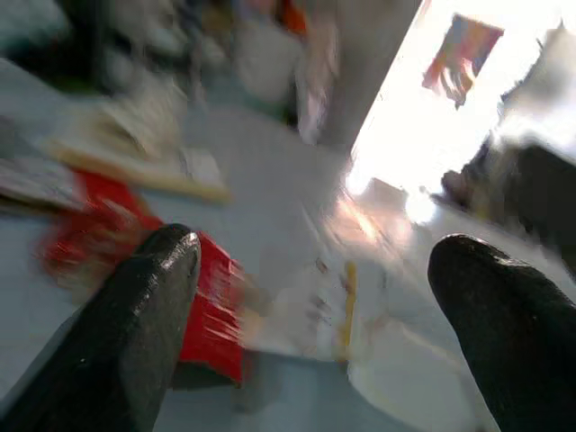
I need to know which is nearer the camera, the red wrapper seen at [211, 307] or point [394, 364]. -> the red wrapper seen at [211, 307]
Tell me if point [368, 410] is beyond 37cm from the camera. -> no
